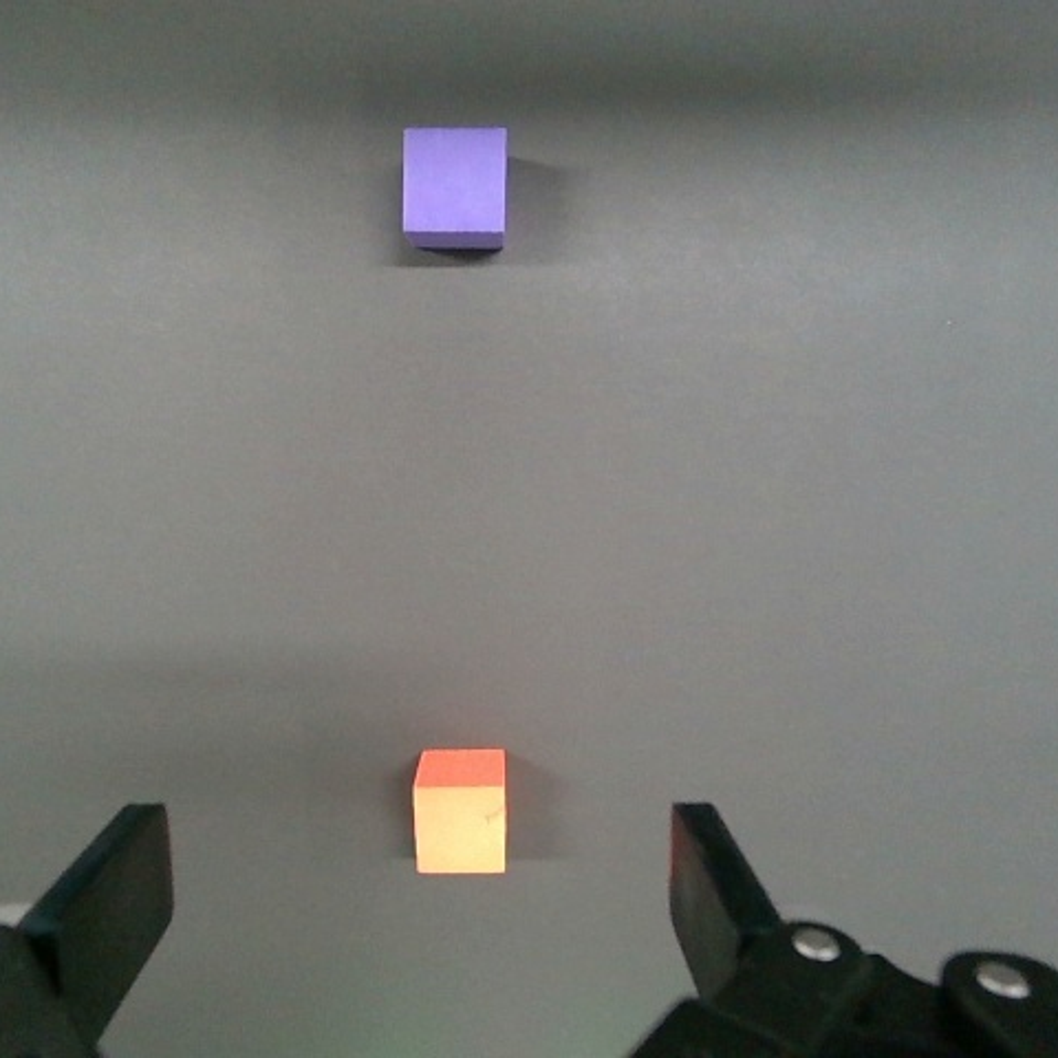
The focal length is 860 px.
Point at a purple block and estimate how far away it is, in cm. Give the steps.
Position in the image: (457, 166)
Opposite edges: (455, 128), (455, 247)
Size in the image = 247 - 128 = 119 px
Actual size ≈ 7.0 cm
Distance = focal length · actual size / size in the image = 860 · 7.0 / 119 = 50.6 cm
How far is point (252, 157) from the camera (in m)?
0.569
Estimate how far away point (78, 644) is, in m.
0.630
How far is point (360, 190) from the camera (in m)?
0.569
